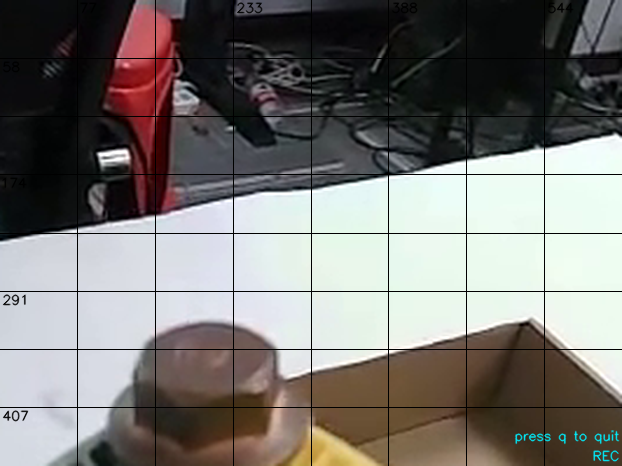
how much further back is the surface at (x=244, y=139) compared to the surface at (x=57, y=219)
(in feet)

Approximately 5 feet

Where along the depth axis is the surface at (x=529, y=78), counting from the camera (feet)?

Approximately 9 feet

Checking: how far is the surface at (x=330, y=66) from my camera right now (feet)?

Approximately 10 feet

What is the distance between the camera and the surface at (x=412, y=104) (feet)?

Approximately 9 feet

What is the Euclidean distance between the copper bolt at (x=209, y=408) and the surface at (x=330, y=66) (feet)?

Approximately 10 feet

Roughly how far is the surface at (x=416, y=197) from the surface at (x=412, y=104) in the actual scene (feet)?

Approximately 7 feet

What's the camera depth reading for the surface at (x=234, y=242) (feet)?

Approximately 2 feet

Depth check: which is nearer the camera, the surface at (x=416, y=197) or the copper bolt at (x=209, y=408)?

The copper bolt at (x=209, y=408)

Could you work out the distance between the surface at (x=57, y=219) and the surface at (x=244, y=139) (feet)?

Approximately 5 feet

